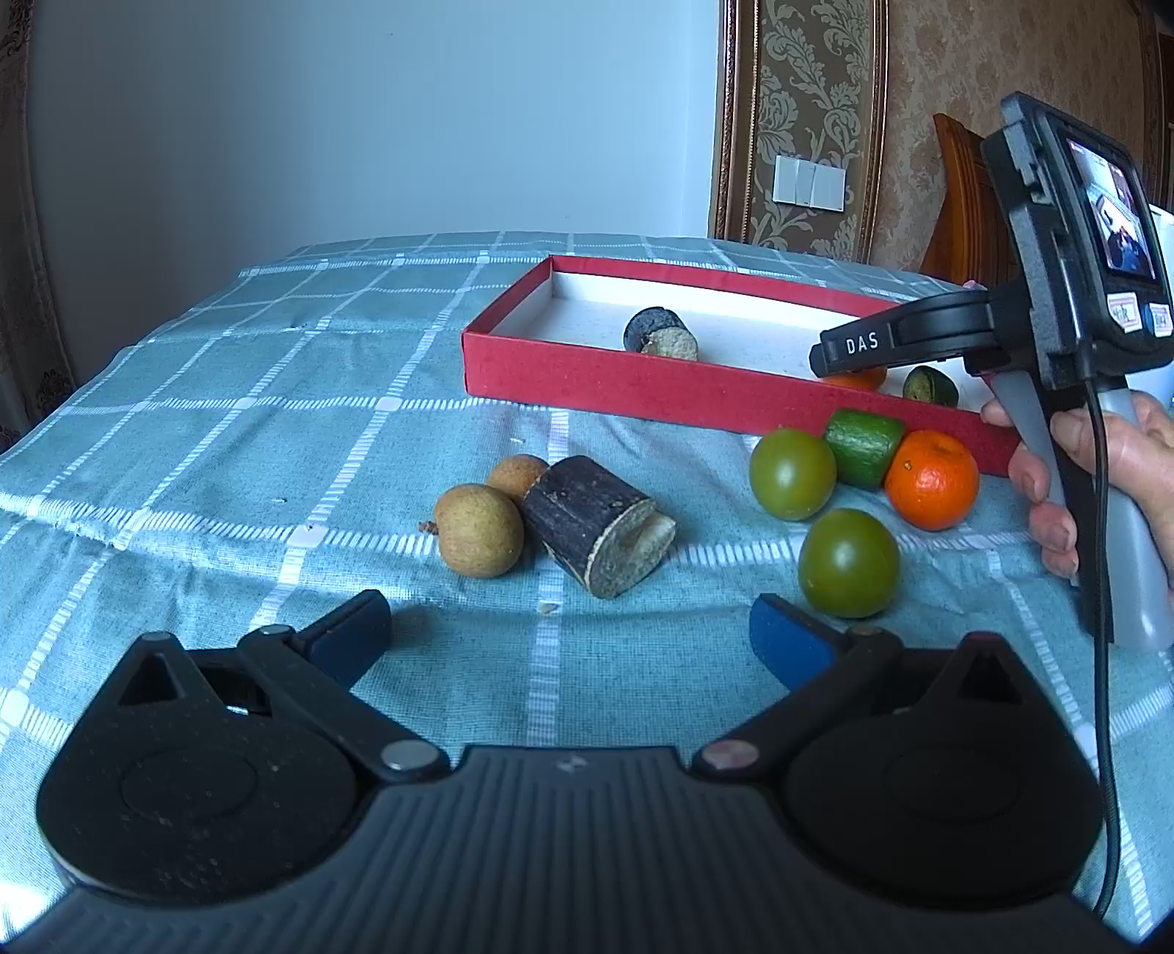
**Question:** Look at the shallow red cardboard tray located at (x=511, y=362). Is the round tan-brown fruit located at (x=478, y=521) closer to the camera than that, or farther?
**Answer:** Closer

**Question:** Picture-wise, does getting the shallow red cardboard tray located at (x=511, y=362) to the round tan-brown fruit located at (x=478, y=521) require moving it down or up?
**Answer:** Down

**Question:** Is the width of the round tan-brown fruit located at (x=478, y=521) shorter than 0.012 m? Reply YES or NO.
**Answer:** NO

